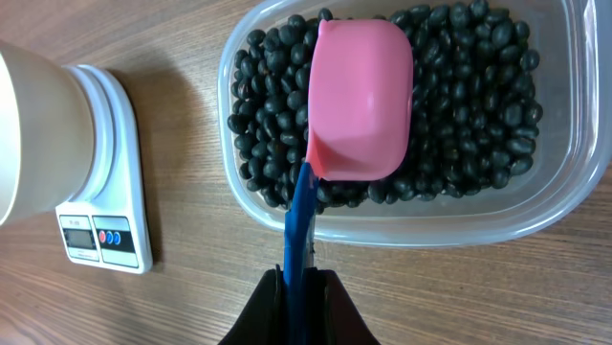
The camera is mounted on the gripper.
**Question:** how far is the surface at column 478, row 184 from the surface at column 513, row 15 in real life
Options: 0.041 m | 0.079 m
**Answer:** 0.079 m

**Question:** How far does the surface at column 348, row 80 sit from the surface at column 436, row 244?
Options: 0.137 m | 0.040 m | 0.074 m | 0.022 m
**Answer:** 0.074 m

**Question:** how far between the surface at column 299, row 149 and the surface at column 278, row 130
Options: 0.026 m | 0.014 m | 0.050 m | 0.096 m
**Answer:** 0.014 m

**Question:** The surface at column 145, row 178 is further than the surface at column 478, row 184 by how much?
Options: 0.356 m | 0.248 m | 0.173 m
**Answer:** 0.173 m

**Question:** Less than 0.11 m from the camera: is that where the surface at column 278, row 130 is?
Options: Yes | No
**Answer:** No

**Question:** What depth would a depth sensor at the camera report for the surface at column 299, row 149?
Options: 0.152 m | 0.084 m
**Answer:** 0.152 m

**Question:** What's the z-distance of the surface at column 436, row 244 from the camera?
Options: 0.125 m | 0.674 m | 0.384 m | 0.219 m
**Answer:** 0.125 m

**Question:** Tell me the distance from the viewpoint to the surface at column 348, row 80.
Options: 0.118 m | 0.377 m | 0.066 m | 0.211 m
**Answer:** 0.118 m

